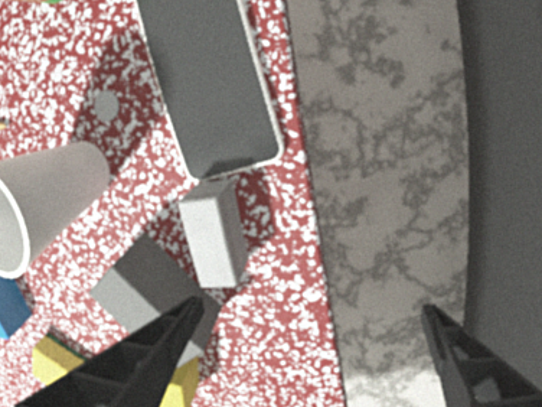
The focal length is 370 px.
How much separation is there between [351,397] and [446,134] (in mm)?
924

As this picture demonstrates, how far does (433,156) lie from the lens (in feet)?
2.719

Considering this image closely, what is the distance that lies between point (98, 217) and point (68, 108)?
3.62 inches

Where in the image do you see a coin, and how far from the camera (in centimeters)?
(107, 106), 25.6 centimeters

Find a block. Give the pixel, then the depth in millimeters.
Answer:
[215, 233], 234 millimeters

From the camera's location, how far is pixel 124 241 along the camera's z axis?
0.298 metres

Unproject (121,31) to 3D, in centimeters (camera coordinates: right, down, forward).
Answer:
(-11.1, -12.2, 23.6)

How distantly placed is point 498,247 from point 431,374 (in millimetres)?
628

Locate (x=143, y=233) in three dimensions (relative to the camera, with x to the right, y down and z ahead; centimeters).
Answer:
(-10.4, 2.4, 29.1)

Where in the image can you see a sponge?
(54,358)

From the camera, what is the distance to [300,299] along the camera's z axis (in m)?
0.290

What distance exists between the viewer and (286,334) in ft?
1.001

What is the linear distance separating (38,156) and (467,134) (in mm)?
862

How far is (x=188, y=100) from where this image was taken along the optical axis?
23.9 cm

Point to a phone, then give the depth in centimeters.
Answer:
[208,67], 22.9 centimeters

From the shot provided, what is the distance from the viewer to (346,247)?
94.9 cm

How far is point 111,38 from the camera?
23.9 cm

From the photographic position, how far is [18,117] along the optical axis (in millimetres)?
275

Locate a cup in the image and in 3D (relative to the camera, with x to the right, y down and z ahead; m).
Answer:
[36,199], at (-0.136, -0.002, 0.187)
